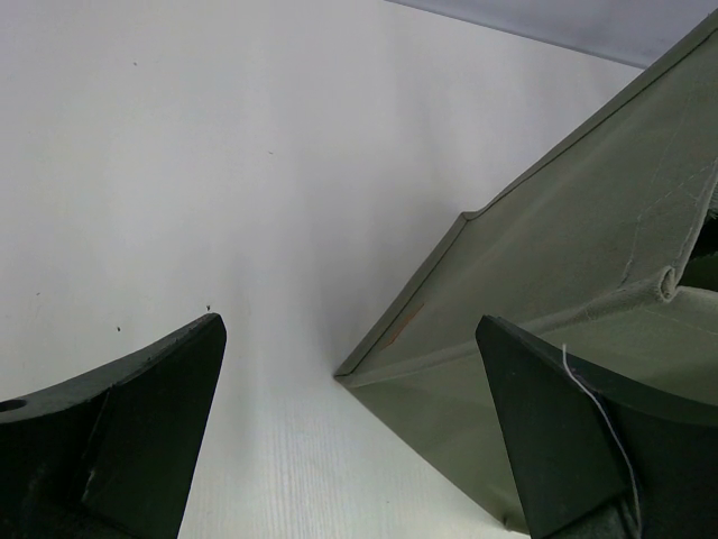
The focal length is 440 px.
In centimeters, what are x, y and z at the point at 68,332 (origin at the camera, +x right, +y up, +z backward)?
(-22.7, -4.6, -33.6)

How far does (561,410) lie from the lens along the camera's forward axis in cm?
9.4

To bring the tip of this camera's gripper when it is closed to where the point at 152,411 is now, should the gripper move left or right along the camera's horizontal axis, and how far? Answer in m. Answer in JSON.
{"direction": "left", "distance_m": 0.045}

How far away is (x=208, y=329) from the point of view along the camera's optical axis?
0.436 ft

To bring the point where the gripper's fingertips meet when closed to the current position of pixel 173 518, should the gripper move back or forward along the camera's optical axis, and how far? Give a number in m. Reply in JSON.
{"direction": "back", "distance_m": 0.040}

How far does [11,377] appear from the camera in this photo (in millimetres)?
315

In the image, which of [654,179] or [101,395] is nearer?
[101,395]

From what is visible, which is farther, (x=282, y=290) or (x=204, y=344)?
(x=282, y=290)

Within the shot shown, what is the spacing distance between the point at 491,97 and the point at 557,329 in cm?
52.1

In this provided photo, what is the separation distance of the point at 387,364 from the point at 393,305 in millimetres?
114

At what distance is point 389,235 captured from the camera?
0.465 metres

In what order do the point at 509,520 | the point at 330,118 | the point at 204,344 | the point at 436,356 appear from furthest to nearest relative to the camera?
the point at 330,118 > the point at 509,520 > the point at 436,356 > the point at 204,344

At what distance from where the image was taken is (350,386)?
375 mm

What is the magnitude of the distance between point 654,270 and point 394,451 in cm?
30.8

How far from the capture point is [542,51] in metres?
0.675

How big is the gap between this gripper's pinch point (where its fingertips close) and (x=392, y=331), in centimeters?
24.7

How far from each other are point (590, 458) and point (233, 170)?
411 mm

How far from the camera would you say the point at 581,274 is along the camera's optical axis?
16.6cm

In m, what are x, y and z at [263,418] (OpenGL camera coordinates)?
(-0.081, -0.120, -0.362)

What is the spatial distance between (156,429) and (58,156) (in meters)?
0.382

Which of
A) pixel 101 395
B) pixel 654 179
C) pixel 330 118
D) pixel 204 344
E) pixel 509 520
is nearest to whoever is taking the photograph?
pixel 101 395

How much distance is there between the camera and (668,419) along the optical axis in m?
0.065

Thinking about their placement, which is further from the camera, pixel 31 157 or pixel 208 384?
pixel 31 157

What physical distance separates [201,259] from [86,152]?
5.60 inches

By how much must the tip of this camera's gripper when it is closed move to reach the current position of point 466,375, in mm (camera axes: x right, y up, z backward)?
(61, -38, -97)

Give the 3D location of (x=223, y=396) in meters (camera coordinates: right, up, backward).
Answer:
(-0.112, -0.101, -0.357)

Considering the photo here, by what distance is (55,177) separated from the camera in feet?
1.223
